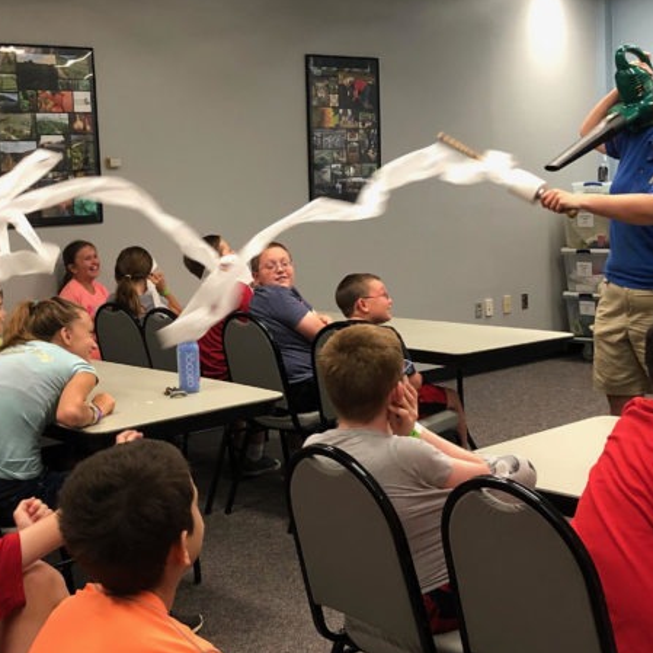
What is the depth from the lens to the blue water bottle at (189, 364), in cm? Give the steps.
Edges: (187, 342), (190, 393)
Physical size across the line of sight: about 18.6 cm
Size in pixels = sqrt((190 - 187)^2 + (393 - 342)^2) = 51 px
Focal length: about 1120 px
Depth = focal length * physical size / size in pixels = 1120 * 18.6 / 51 = 408.5 cm
